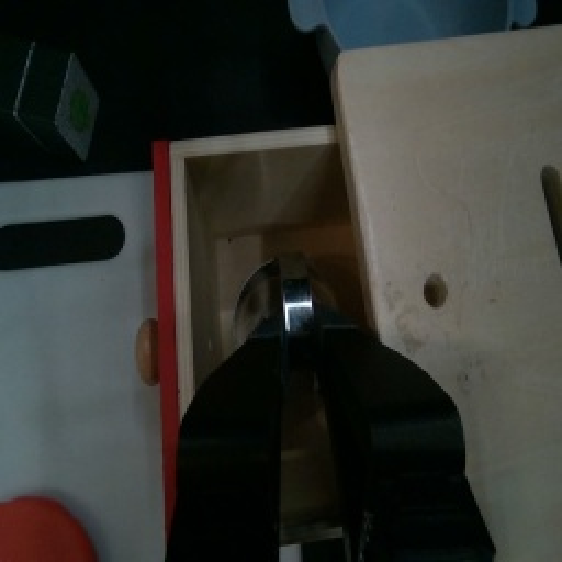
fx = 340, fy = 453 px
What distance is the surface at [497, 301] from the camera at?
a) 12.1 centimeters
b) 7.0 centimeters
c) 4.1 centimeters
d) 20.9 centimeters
a
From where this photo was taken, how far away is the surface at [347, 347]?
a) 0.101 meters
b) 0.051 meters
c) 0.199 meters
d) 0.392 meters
a
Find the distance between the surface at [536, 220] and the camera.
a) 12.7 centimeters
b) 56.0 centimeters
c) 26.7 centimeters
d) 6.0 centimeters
a
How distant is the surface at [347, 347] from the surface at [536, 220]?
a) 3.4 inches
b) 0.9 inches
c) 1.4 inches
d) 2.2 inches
a
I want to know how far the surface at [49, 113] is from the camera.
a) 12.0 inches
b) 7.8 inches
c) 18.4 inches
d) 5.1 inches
b
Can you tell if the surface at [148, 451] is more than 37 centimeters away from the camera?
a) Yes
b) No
b
